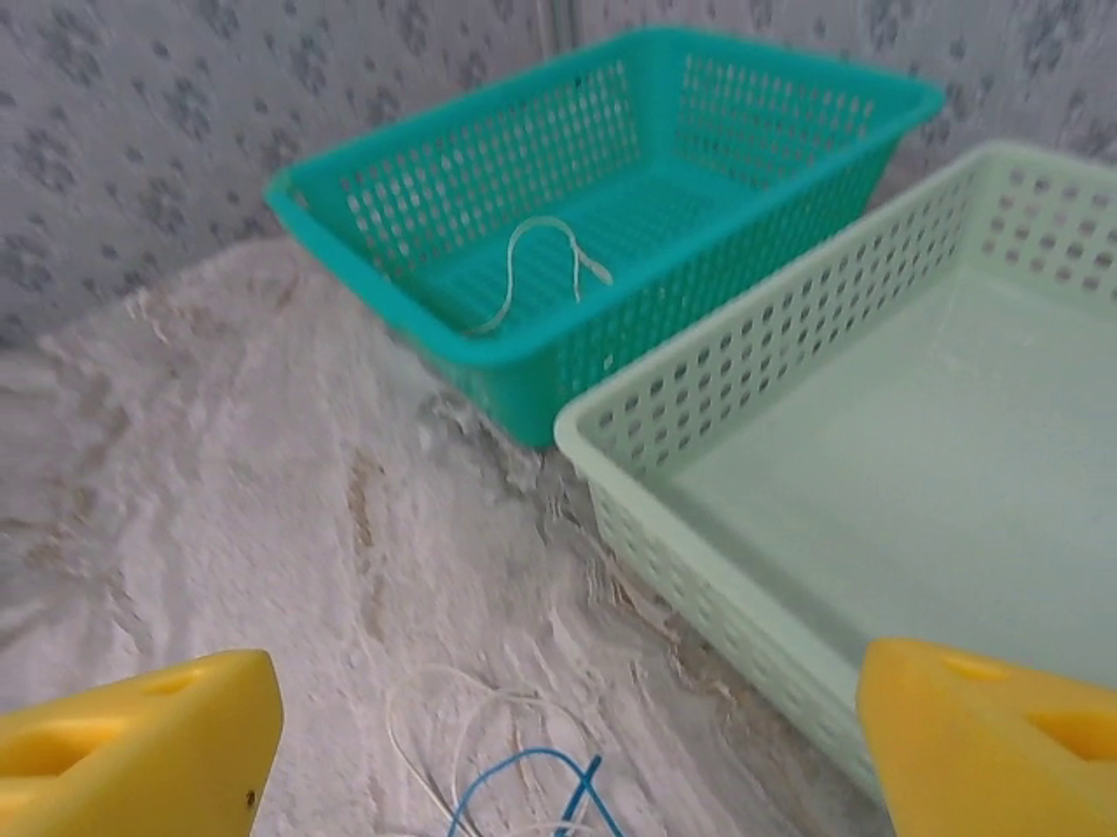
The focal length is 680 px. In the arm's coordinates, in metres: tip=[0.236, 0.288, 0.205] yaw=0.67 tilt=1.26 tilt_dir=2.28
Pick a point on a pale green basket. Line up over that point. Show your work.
Pale green basket: at (838, 471)
Where the gripper would land: below the image
Gap right in the image ≈ 0.117 m
Gap up in the image ≈ 0.187 m
Image right, in the arm's axes = (cos(yaw), sin(yaw)) = (cos(0.67), sin(0.67)) = (0.784, 0.621)
Image up, in the arm's axes = (-sin(yaw), cos(yaw)) = (-0.621, 0.784)
Move = gap right × image right + gap up × image up = 0.117 × (0.784, 0.621) + 0.187 × (-0.621, 0.784) = (-0.024, 0.219) m
New position = tip + move = (0.236, 0.288) + (-0.024, 0.219) = (0.212, 0.507) m
Length of the move = √((-0.024)² + 0.219²) = 0.220 m
Lined up before the move (within 0.02 m)? 0.220 ≥ 0.02, so no
